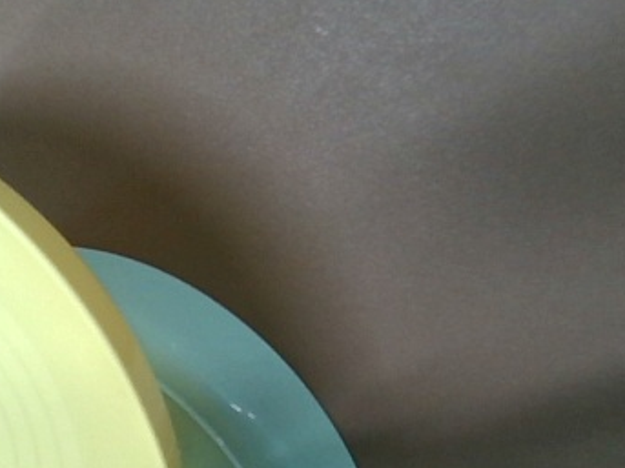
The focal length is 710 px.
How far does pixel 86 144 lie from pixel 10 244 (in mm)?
47

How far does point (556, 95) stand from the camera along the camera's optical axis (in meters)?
0.148

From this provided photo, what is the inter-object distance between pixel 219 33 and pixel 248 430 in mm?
102

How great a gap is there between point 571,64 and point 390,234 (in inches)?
1.99

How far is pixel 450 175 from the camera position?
0.158 m

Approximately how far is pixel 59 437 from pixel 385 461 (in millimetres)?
82

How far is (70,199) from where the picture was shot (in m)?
0.195

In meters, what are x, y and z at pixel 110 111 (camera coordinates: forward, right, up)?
(0.184, -0.054, 0.032)

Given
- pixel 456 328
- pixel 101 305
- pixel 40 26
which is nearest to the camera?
pixel 101 305

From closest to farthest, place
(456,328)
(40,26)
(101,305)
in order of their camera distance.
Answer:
(101,305), (456,328), (40,26)

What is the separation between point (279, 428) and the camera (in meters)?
0.183

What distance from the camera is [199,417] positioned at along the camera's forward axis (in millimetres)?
187

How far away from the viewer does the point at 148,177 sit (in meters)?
0.184

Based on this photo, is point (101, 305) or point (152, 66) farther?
point (152, 66)

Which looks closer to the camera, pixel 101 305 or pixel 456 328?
pixel 101 305

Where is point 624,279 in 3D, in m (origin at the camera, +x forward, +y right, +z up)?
(0.151, 0.063, -0.010)

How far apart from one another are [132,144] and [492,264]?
0.313 ft

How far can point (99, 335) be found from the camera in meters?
0.136

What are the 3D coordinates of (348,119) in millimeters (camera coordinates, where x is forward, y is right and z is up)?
(163, 8, 26)

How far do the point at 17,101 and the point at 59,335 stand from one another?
0.077m

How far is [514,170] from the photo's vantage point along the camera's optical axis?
15.4 cm

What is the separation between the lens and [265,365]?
18.2 cm

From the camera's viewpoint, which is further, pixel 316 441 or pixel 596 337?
pixel 316 441
